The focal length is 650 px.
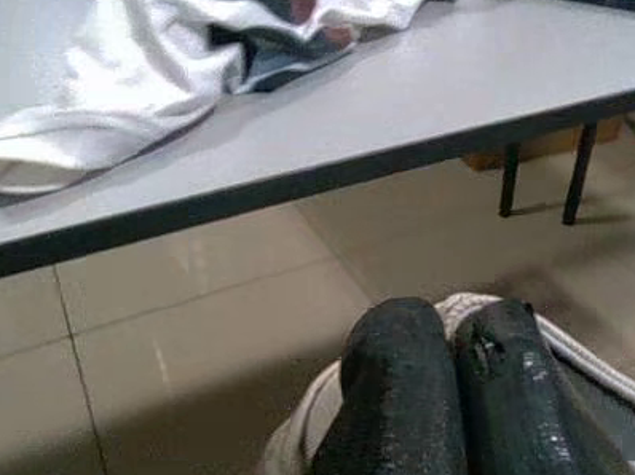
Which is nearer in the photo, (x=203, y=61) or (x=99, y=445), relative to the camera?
(x=203, y=61)

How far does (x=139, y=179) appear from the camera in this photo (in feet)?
0.961

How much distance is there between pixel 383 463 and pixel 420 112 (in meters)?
0.304

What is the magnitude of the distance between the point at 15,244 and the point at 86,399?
0.808m

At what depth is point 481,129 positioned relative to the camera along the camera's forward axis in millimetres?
340

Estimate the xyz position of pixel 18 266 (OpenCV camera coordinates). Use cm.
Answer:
(-11.8, 1.2, 27.4)

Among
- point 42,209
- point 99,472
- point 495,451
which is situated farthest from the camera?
point 99,472

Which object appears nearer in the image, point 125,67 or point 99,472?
point 125,67

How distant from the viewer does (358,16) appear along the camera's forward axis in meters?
0.414

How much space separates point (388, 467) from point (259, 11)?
1.128 ft

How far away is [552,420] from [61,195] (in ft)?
0.852

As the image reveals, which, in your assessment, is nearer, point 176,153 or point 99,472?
point 176,153

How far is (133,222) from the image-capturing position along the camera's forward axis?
0.916 feet

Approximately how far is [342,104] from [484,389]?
0.290m

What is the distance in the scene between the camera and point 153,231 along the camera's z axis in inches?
11.24

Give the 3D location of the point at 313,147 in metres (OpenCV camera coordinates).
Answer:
(-0.001, -0.042, 0.314)

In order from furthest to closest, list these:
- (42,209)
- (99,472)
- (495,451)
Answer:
1. (99,472)
2. (42,209)
3. (495,451)

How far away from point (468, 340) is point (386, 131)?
0.845ft

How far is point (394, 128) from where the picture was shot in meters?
0.332

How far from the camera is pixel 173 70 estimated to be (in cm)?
33.2

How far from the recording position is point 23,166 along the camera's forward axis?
28.3cm

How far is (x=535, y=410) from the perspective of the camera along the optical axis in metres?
0.064

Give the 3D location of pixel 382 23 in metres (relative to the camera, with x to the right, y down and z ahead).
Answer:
(0.041, -0.135, 0.417)
